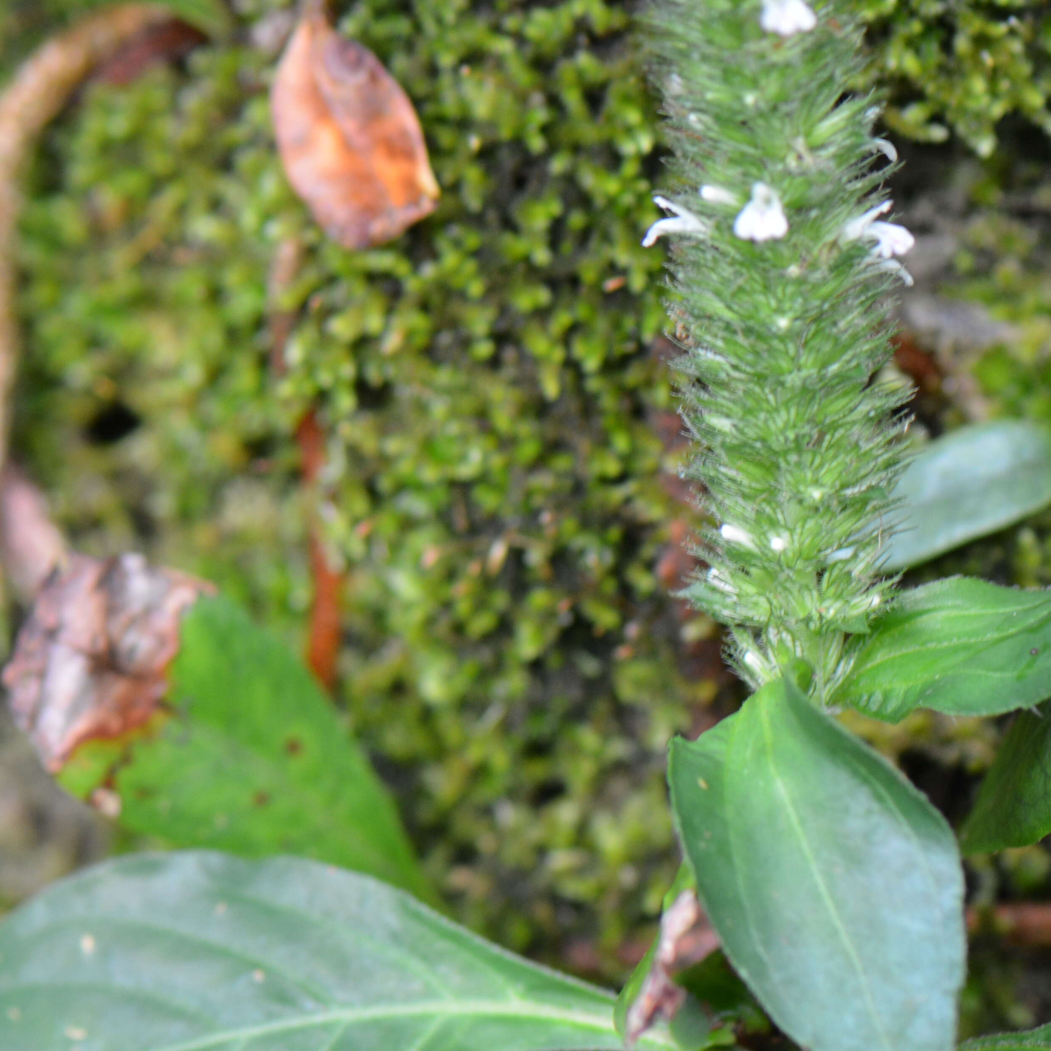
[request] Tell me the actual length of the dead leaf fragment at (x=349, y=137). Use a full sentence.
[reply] Physically, the dead leaf fragment at (x=349, y=137) is about 2.0 cm in length.
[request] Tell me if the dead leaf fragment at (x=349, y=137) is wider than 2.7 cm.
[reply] Nope
